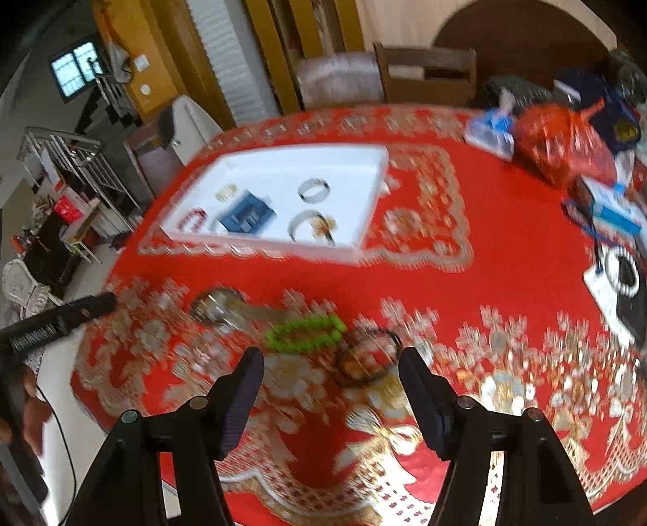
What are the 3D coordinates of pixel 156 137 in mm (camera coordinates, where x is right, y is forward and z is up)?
(-734, 848, 578)

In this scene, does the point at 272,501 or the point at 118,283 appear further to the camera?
the point at 118,283

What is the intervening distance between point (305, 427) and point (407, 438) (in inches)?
3.50

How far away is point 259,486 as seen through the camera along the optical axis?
15.6 cm

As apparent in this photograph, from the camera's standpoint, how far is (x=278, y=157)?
44.3 cm

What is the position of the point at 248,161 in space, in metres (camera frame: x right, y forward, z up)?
(-0.151, 0.470, 0.206)

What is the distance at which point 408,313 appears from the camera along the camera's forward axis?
0.23 meters

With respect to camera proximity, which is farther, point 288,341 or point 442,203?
point 442,203

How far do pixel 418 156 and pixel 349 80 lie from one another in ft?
2.42

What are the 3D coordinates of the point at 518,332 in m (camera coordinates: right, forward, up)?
(0.197, 0.193, -0.065)

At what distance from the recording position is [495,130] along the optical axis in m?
0.34

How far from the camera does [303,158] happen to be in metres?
0.43

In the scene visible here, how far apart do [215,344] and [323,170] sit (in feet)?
1.04

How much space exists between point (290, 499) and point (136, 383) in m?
0.25

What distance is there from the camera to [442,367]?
7.68 inches

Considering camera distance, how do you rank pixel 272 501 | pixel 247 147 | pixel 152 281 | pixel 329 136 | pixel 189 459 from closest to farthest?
pixel 189 459, pixel 272 501, pixel 152 281, pixel 329 136, pixel 247 147

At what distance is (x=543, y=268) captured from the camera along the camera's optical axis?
0.23 m

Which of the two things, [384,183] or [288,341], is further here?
[384,183]

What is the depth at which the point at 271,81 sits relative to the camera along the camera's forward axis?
3.585ft

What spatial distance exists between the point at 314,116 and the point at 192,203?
401 millimetres

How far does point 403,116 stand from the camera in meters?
0.52

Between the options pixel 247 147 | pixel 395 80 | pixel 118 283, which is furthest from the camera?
pixel 395 80

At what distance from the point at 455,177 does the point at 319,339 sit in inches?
12.62
